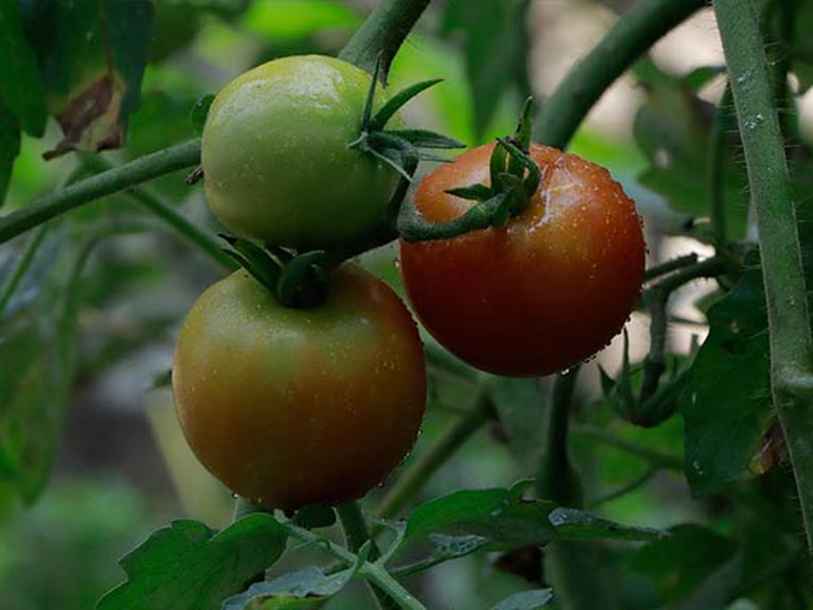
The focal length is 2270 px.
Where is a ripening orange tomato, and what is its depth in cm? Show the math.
Location: (528, 266)
Opposite edges: (410, 297), (644, 237)
Span in pixels = √((644 - 410)² + (297 - 237)²) = 242 px
True span ≈ 6.2 cm
Distance = focal length × true span / span in pixels = 2270 × 6.2 / 242 = 58.2 cm
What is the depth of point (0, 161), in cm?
74.8
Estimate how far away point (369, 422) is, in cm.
58.3
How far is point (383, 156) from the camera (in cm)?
56.3
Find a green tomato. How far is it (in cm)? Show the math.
Location: (301, 389)
Opposite edges: (174, 391), (425, 386)
Span in pixels = √((425 - 174)² + (391 - 386)²) = 251 px
True span ≈ 6.5 cm
Distance = focal length × true span / span in pixels = 2270 × 6.5 / 251 = 58.8 cm
